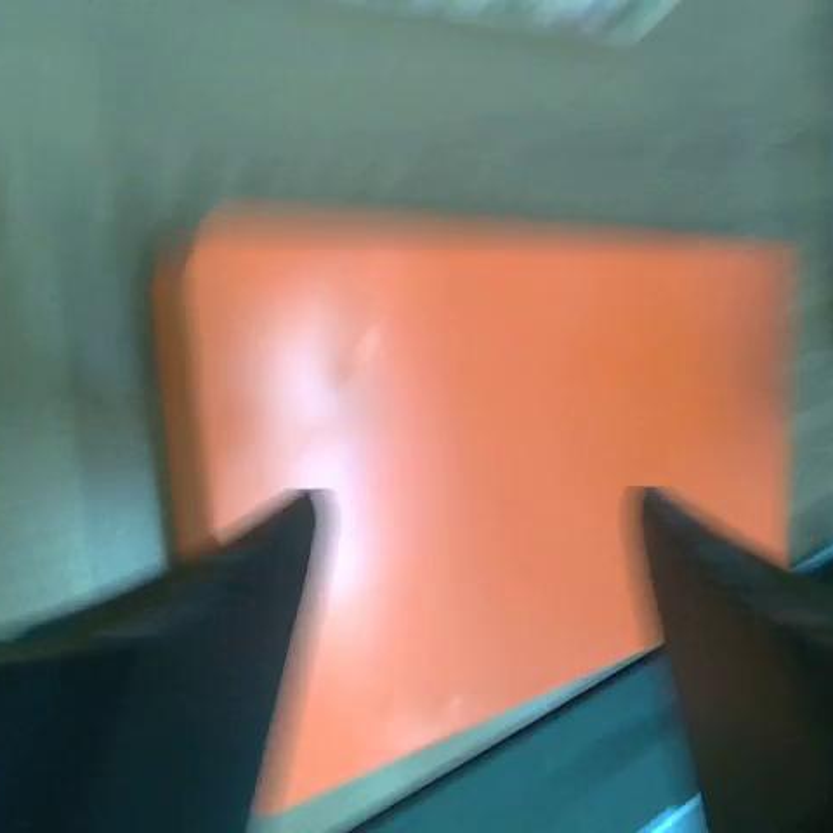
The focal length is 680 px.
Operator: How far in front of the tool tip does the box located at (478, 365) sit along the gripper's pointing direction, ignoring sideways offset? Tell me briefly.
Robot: Estimated 0.107 m.
